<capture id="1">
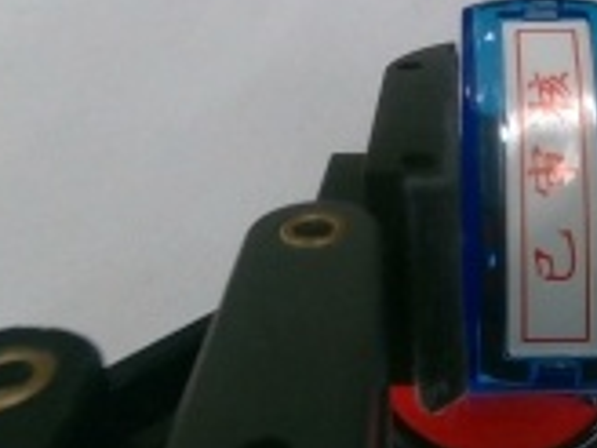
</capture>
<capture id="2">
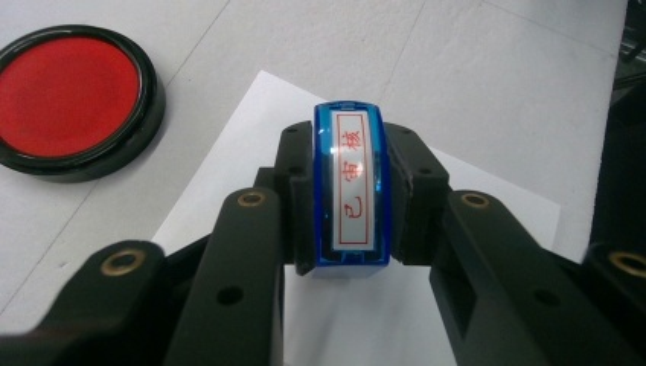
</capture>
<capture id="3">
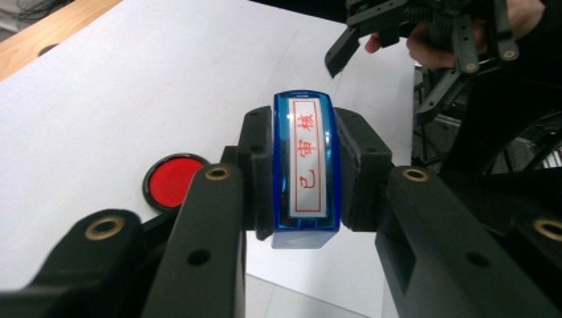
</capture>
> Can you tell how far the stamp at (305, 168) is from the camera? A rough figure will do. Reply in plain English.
Looking through the camera, the stamp at (305, 168) is about 89 mm away.
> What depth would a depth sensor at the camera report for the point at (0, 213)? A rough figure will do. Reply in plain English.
The point at (0, 213) sits 253 mm from the camera.
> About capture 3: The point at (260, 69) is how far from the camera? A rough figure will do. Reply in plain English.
The camera sees the point at (260, 69) at a depth of 410 mm.
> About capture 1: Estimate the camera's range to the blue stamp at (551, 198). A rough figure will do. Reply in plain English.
The range from the camera to the blue stamp at (551, 198) is 81 mm.
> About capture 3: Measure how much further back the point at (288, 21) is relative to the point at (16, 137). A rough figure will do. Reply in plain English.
The front-to-back separation from the point at (16, 137) back to the point at (288, 21) is 191 mm.
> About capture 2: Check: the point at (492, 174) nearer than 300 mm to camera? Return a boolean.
true
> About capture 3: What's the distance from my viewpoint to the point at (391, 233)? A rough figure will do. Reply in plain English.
The point at (391, 233) has a depth from the camera of 81 mm.
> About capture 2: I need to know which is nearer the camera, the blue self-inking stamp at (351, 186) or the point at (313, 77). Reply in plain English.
Between the blue self-inking stamp at (351, 186) and the point at (313, 77), the one that comes first in depth is the blue self-inking stamp at (351, 186).
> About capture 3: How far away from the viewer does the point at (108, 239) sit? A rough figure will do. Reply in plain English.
The distance from the camera to the point at (108, 239) is 58 mm.
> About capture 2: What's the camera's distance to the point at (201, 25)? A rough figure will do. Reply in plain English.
The z-distance from the camera to the point at (201, 25) is 162 mm.
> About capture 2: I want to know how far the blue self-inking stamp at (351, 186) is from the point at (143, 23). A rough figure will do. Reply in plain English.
Measured in 3D, the distance from the blue self-inking stamp at (351, 186) to the point at (143, 23) is 145 mm.
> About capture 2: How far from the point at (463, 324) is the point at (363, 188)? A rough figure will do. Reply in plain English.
The point at (363, 188) and the point at (463, 324) are 37 mm apart.
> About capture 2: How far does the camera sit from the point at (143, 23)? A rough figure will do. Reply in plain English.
The distance from the camera to the point at (143, 23) is 159 mm.
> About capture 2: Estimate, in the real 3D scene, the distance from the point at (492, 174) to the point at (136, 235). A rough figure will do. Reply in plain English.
The direct distance between the point at (492, 174) and the point at (136, 235) works out to 152 mm.
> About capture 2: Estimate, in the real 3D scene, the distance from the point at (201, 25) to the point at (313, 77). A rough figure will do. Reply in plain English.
The direct distance between the point at (201, 25) and the point at (313, 77) works out to 61 mm.
